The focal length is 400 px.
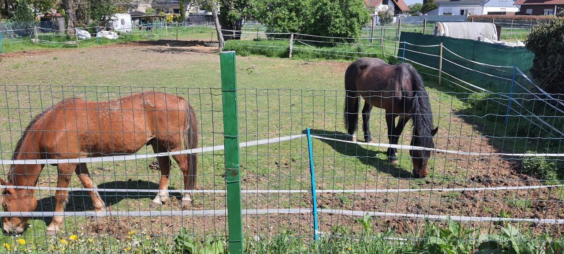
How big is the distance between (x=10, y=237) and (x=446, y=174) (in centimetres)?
543

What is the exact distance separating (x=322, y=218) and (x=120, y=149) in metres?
2.35

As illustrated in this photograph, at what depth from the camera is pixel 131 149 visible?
4.48m

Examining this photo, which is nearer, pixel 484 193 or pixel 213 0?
pixel 484 193

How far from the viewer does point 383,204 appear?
481 centimetres

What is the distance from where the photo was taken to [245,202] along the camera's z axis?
4750 millimetres

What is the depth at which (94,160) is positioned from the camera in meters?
3.48

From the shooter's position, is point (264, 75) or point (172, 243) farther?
point (264, 75)

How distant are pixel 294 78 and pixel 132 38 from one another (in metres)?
17.5

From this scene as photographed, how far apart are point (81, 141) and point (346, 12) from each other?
17.0 m

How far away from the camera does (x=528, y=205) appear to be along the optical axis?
4727 mm

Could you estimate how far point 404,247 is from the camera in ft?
10.5

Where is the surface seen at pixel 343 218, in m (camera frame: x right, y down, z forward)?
(0.69, 1.02, 4.44)

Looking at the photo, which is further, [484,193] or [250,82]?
[250,82]

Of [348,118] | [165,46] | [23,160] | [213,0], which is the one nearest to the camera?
[23,160]

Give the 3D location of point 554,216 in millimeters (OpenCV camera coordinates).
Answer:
(3121, 1026, 4566)

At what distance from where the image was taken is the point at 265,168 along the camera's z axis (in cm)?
584

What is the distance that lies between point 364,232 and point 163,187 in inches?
101

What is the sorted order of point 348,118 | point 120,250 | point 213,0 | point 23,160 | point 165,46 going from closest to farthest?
1. point 120,250
2. point 23,160
3. point 348,118
4. point 213,0
5. point 165,46

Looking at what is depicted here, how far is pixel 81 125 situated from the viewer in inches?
163

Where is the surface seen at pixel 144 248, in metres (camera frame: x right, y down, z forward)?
(-1.09, 0.96, 3.17)

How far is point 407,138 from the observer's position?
7.26 meters

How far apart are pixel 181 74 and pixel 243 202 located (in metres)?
10.0
